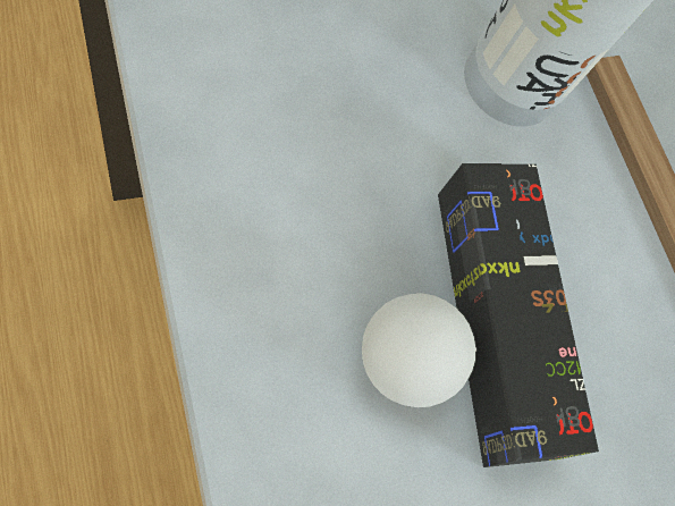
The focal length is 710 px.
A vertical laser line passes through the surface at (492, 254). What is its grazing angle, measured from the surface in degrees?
about 90°
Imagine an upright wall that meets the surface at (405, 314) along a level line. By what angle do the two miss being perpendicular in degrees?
about 38°
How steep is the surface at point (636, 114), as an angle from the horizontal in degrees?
about 0°
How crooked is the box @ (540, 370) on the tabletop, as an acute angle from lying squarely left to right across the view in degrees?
about 84°
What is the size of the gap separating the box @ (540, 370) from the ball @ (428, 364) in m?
about 0.006 meters
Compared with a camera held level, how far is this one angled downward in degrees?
about 65°
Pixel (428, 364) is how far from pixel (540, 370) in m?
about 0.049 meters
